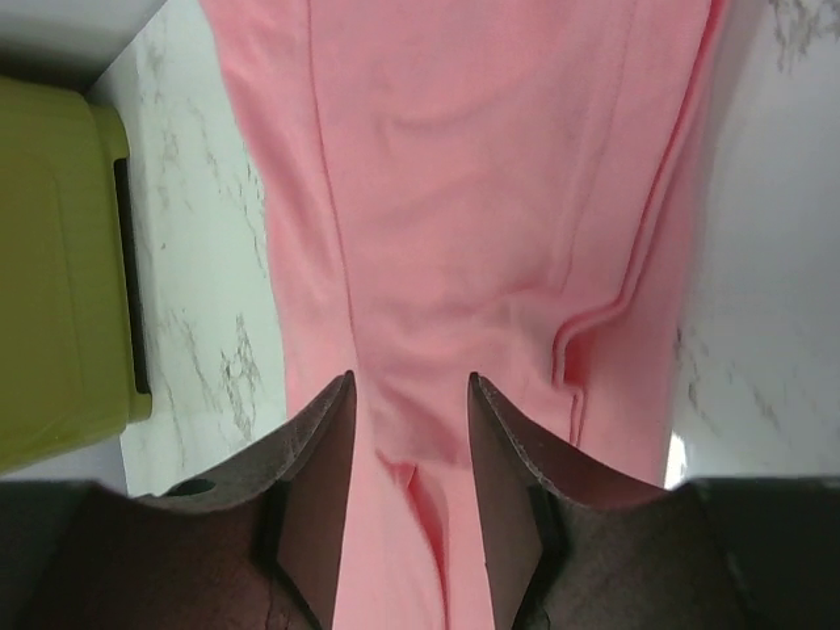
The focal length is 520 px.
Operator: In gripper-forward terms, how far away is the pink cloth at (477, 163) from the tips, in centimetres? Digits only.
Robot: 7.5
Operator: Compared with the jaws, is the pink cloth at (477, 163) on the left or the right?
Robot: right
